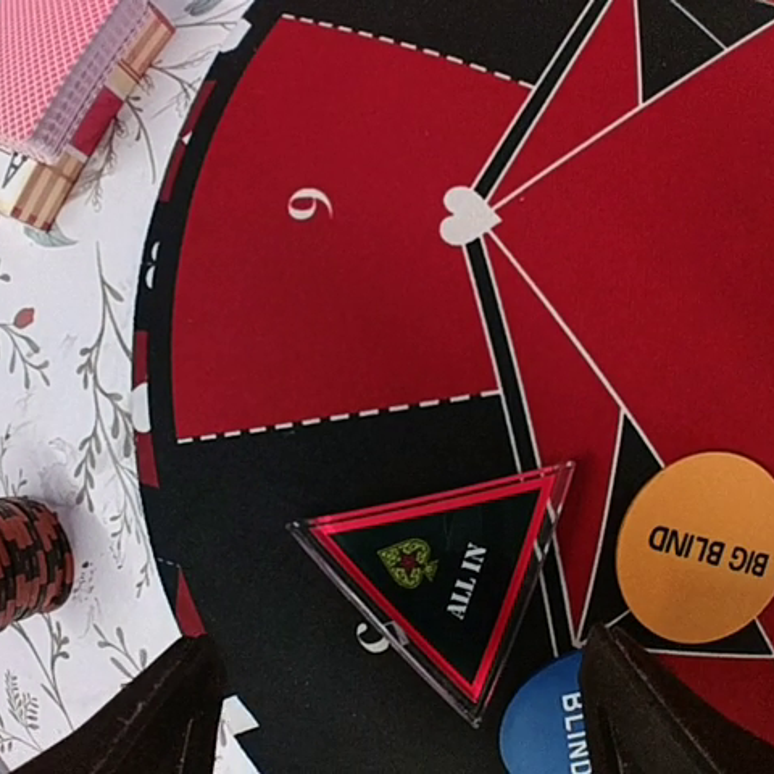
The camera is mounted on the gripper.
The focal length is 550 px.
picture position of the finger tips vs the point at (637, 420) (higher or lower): lower
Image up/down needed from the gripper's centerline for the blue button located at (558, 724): down
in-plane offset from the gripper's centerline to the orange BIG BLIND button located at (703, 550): right 8 cm, up 0 cm
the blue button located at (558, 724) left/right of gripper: right
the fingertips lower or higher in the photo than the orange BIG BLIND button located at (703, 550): lower
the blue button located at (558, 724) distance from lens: 12 cm
